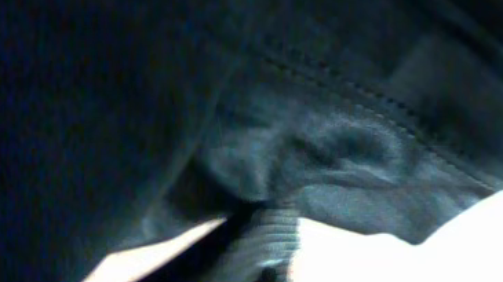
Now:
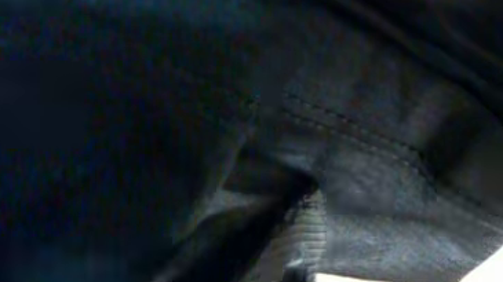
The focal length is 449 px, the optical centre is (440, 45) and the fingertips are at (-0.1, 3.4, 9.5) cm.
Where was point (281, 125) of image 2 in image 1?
[257, 71]
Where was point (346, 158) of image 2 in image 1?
[328, 108]
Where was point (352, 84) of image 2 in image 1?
[337, 26]
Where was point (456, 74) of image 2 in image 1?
[445, 16]
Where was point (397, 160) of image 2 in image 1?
[383, 118]
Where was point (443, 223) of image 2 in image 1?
[429, 179]
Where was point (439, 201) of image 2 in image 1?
[428, 158]
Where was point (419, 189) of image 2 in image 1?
[406, 147]
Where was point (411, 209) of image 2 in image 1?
[392, 163]
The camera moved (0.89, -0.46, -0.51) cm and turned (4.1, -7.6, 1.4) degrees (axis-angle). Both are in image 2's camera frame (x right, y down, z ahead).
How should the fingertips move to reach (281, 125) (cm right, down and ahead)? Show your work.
Same point in image 1: (257, 71)
Lens distortion: small
Without the rotation = (257, 71) rotated by (-4.1, 7.6, -1.4) degrees = (323, 105)
Parallax in x = 323 - 281 = 42 px
Pixels from centre = 323 - 440 = -117 px
Depth = (focal length * move right - pixels from centre * move ahead) / parallax = (449 * 0.89 - (-117) * (-0.51)) / 42 = (399.61 - 59.67) / 42 = 339.94 / 42 = 8.1 cm
Right of the camera = (x - centre x) * depth / focal length = (281 - 440) * 8.1 / 449 = -2.9 cm
Down from the camera = (y - centre y) * depth / focal length = (125 - 45) * 8.1 / 449 = 1.4 cm
Offset = (right, down, depth) - fingertips = (-2.9, 1.4, 8.1) - (-0.1, 3.4, 9.5) = (-2.8, -2.0, -1.4) cm
Would the fingertips close on that exact spot? no
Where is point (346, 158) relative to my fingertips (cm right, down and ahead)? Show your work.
Same point in image 1: (328, 108)
Lens distortion: small
Without the rotation = (328, 108) rotated by (-4.1, 7.6, -1.4) degrees = (391, 141)
Parallax in x = 391 - 346 = 45 px
Pixels from centre = 391 - 440 = -49 px
Depth = (focal length * move right - pixels from centre * move ahead) / parallax = (449 * 0.89 - (-49) * (-0.51)) / 45 = (399.61 - 24.99) / 45 = 374.62 / 45 = 8.3 cm
Right of the camera = (x - centre x) * depth / focal length = (346 - 440) * 8.3 / 449 = -1.7 cm
Down from the camera = (y - centre y) * depth / focal length = (158 - 45) * 8.3 / 449 = 2.1 cm
Offset = (right, down, depth) - fingertips = (-1.7, 2.1, 8.3) - (-0.1, 3.4, 9.5) = (-1.6, -1.3, -1.2) cm
Would the fingertips close on that exact spot? maybe
